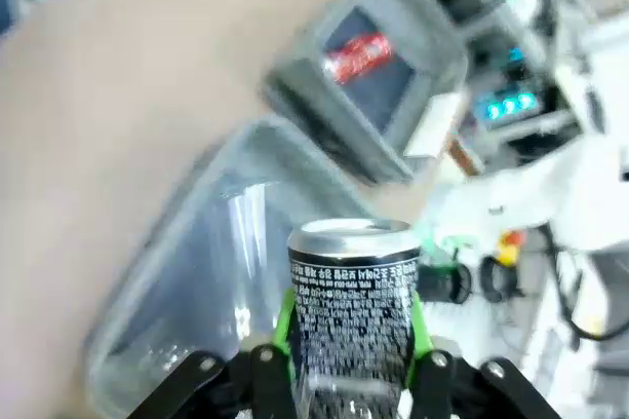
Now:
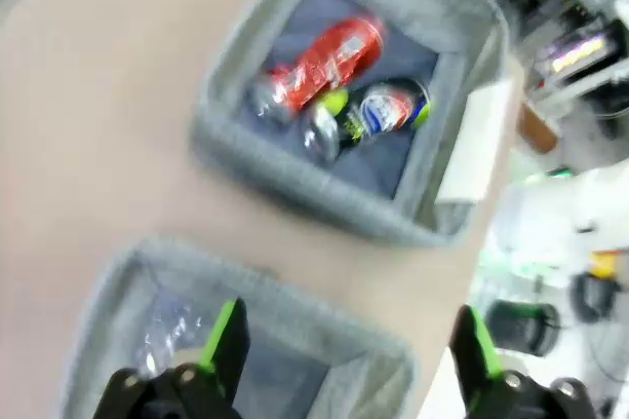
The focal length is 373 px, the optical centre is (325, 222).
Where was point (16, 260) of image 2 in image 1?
[112, 125]
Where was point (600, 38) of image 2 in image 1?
[535, 93]
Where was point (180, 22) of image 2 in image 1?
[260, 1]
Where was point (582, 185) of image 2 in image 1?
[495, 180]
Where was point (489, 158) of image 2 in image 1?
[443, 134]
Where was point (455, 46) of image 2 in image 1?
[426, 69]
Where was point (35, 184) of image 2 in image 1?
[141, 75]
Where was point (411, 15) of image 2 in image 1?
[406, 43]
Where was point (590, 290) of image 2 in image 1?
[495, 274]
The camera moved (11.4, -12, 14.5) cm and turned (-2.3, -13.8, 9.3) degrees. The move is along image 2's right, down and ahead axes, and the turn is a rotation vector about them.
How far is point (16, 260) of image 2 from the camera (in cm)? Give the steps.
In image 1: (112, 125)
Lens distortion: too large to triangulate
Depth ~ 24.3 cm
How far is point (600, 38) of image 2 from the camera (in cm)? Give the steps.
In image 1: (535, 93)
Lens distortion: too large to triangulate
Depth ~ 115.3 cm
